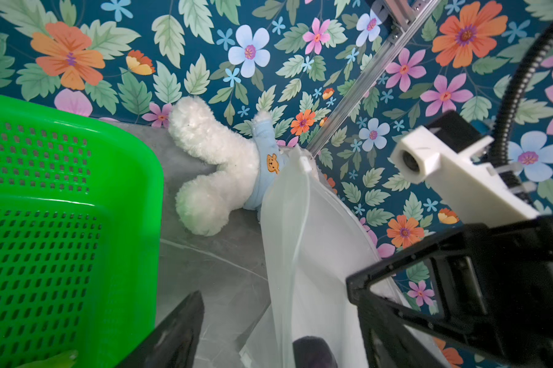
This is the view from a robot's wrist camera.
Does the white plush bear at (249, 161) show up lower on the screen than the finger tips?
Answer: no
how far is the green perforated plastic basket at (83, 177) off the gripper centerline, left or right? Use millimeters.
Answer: left: 227 mm
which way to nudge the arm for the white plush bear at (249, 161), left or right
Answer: left
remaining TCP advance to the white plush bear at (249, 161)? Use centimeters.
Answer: 26.0 cm
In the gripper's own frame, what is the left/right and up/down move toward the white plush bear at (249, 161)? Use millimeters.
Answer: left: 60 mm / down: 34 mm
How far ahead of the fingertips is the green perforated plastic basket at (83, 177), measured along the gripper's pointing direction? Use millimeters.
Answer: 148 mm
